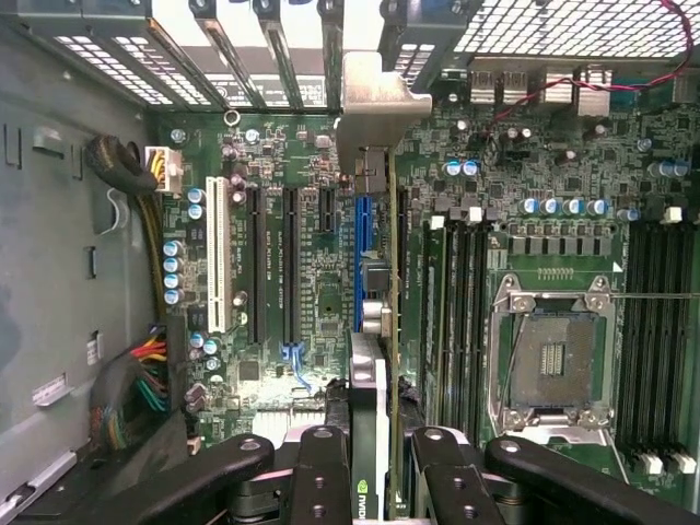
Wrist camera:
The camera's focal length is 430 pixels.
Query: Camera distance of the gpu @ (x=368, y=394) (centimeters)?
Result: 13.0
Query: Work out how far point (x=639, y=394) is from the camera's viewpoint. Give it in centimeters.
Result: 26.0
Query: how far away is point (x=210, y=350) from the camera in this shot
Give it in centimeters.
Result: 24.5
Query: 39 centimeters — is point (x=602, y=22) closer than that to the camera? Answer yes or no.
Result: Yes.
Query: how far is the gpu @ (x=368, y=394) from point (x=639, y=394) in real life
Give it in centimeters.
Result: 21.9
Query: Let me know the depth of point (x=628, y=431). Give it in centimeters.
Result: 26.4
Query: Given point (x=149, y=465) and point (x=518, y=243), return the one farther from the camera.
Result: point (x=518, y=243)
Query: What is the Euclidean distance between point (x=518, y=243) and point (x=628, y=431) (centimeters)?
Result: 13.9
